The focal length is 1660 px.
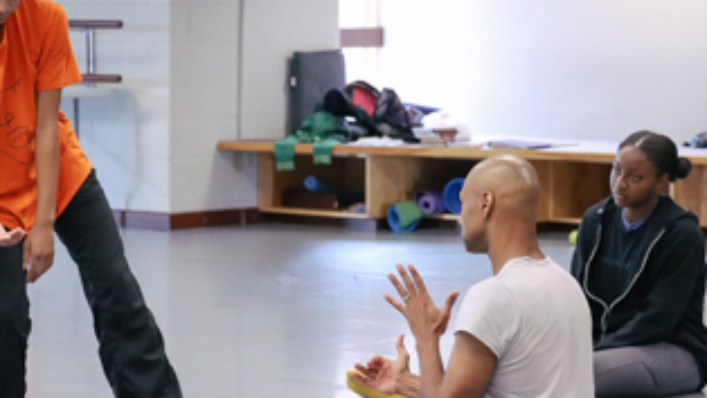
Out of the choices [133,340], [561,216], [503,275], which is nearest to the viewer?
[503,275]

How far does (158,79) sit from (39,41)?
6.26 meters

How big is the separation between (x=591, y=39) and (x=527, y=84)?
0.58 meters

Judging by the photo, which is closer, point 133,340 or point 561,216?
point 133,340

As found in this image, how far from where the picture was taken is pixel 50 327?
6732mm

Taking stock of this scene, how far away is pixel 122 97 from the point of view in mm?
10702

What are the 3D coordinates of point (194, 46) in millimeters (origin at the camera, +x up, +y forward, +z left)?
(976, 10607, 1012)

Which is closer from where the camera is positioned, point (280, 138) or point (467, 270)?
point (467, 270)

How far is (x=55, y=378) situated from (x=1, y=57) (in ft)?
5.78

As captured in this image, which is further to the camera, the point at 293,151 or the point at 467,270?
the point at 293,151

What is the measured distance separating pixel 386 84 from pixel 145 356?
828cm

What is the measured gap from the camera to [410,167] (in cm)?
1101

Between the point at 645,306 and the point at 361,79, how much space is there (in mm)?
6866

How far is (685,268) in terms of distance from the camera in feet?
17.5

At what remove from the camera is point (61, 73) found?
4347 mm

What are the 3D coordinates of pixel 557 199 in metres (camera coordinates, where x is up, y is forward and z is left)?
(0.00, 10.75, -1.32)

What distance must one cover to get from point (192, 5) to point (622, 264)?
568 cm

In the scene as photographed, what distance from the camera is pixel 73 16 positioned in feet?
35.0

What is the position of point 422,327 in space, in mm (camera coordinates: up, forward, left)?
(-267, 3453, -143)

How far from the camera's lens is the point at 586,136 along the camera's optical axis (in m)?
11.6

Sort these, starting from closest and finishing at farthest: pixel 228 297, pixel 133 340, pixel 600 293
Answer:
pixel 133 340 < pixel 600 293 < pixel 228 297

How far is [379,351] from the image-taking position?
626 cm

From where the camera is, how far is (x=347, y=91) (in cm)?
1122
